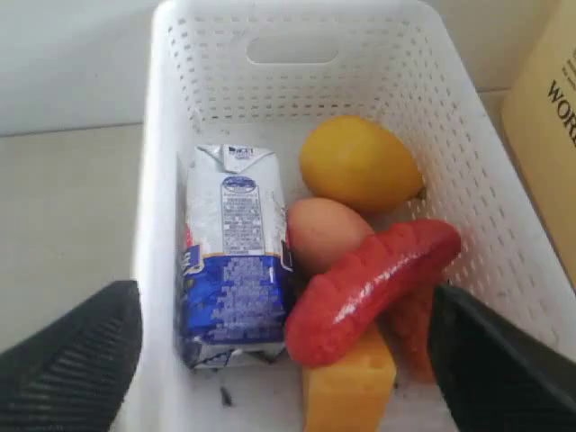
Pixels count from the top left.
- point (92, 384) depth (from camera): 9.2 cm
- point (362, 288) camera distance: 17.2 cm
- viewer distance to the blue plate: No blue plate visible
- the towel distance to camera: Towel not visible
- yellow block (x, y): (348, 388)
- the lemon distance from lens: 22.6 cm
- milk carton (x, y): (234, 251)
